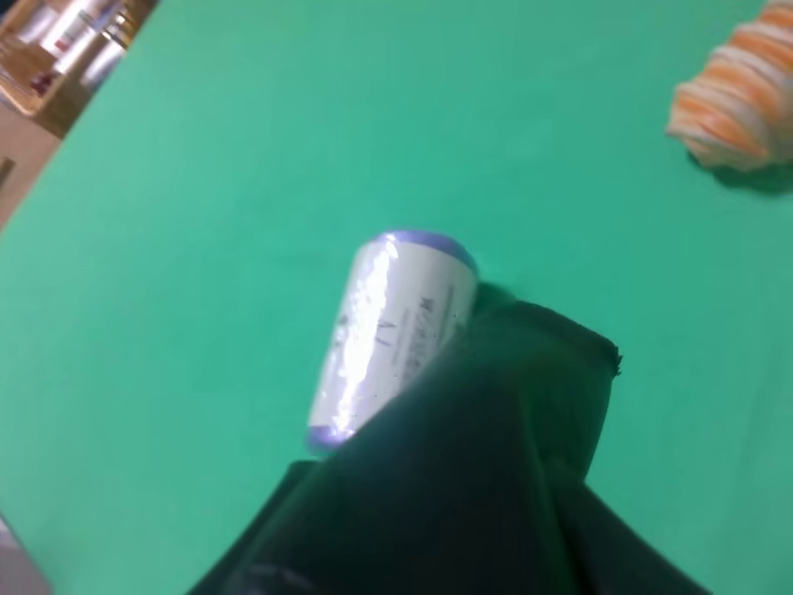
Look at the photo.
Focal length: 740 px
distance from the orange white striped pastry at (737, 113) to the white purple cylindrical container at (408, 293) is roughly 6 inches
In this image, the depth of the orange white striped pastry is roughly 13 inches.
